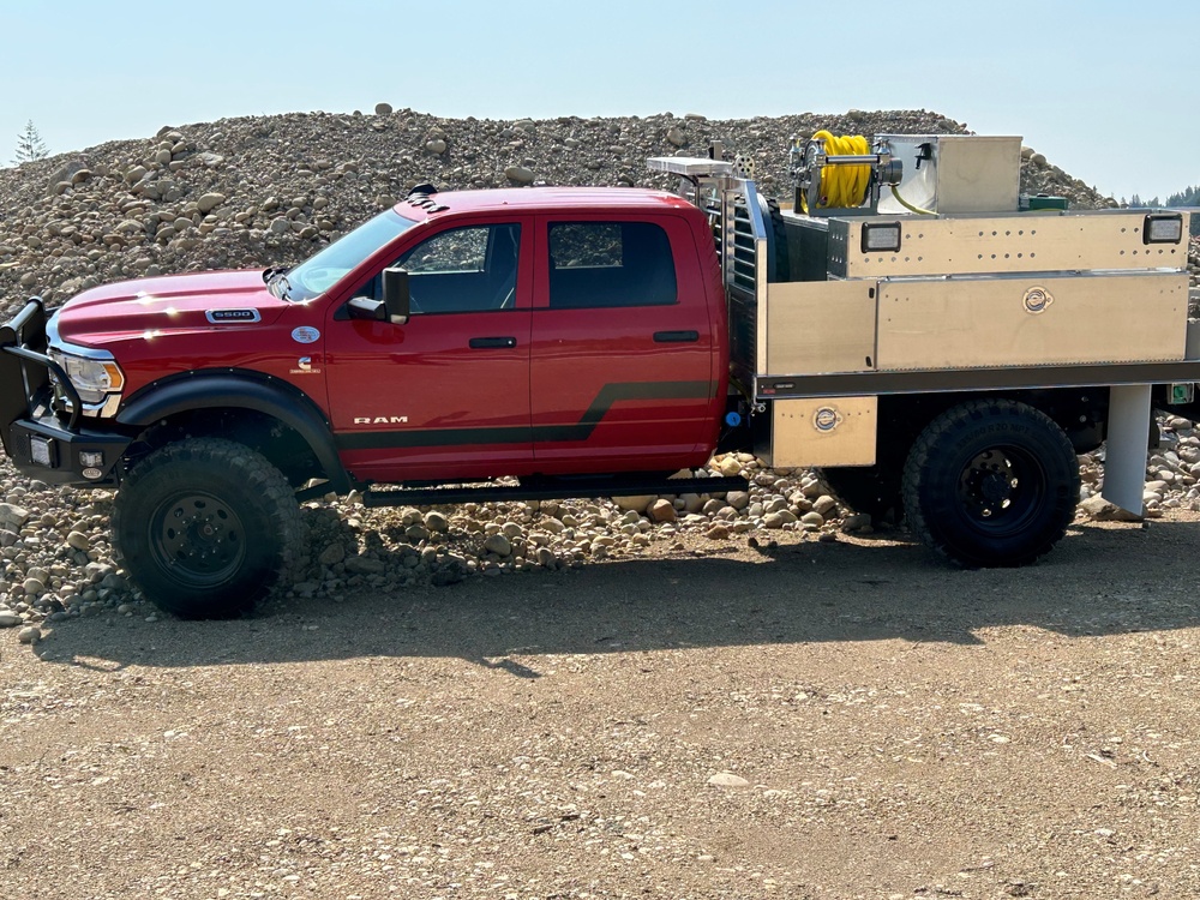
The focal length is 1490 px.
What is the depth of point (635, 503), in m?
10.422
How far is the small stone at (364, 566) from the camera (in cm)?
877.3
